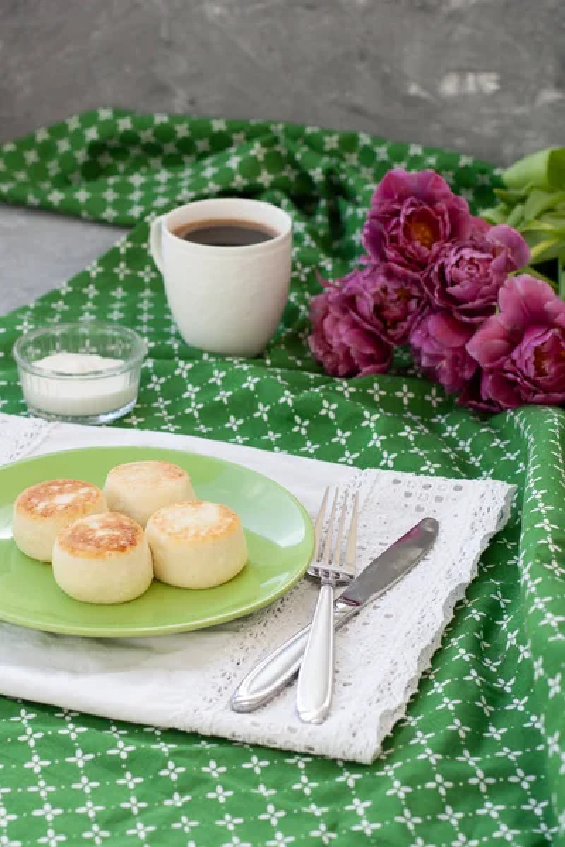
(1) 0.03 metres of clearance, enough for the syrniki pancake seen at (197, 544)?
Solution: no
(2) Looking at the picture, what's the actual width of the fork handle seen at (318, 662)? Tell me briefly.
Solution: It's about 0.016 metres across.
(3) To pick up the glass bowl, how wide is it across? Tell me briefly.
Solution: Something like 0.088 metres.
